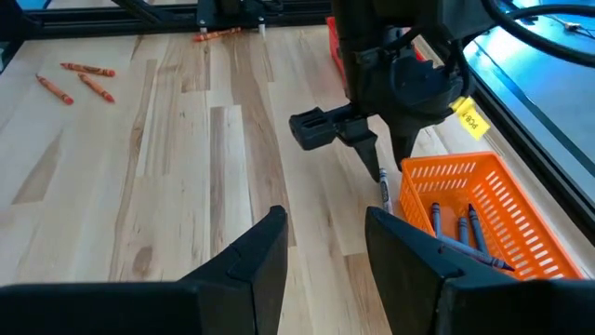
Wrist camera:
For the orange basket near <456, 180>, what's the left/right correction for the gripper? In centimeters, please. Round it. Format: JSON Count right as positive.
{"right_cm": 16}

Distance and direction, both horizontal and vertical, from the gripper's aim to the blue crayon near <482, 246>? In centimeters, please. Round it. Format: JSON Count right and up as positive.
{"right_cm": 17, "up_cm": -13}

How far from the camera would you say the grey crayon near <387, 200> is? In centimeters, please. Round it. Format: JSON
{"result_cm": 35}

